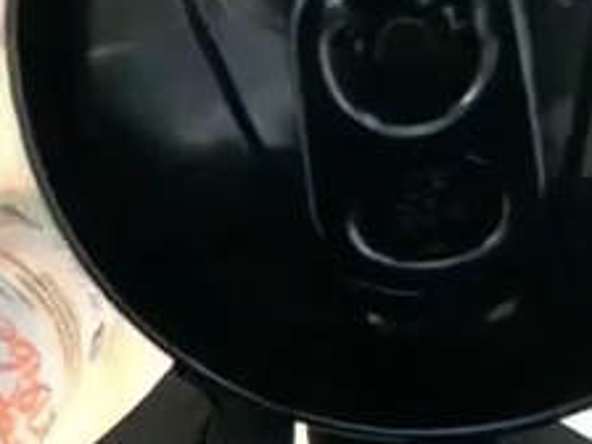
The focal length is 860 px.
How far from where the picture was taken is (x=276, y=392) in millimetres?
73

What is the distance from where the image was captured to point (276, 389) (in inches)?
2.88

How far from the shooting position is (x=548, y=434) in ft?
0.219

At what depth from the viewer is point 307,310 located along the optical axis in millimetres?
91

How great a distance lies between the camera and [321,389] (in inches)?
2.95

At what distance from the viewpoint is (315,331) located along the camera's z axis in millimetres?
87

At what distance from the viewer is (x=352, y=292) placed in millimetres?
95

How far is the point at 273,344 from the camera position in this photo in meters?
0.083

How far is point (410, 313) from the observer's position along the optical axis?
94 millimetres
